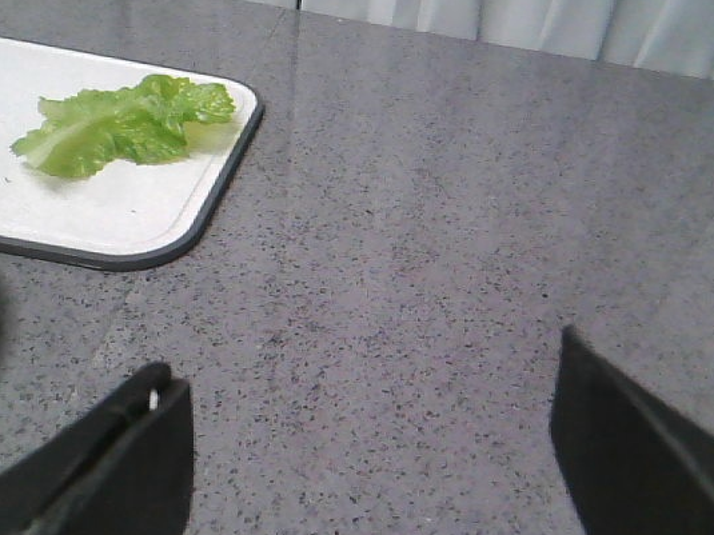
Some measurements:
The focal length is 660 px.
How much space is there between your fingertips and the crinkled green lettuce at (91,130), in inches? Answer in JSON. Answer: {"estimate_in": 14.8}
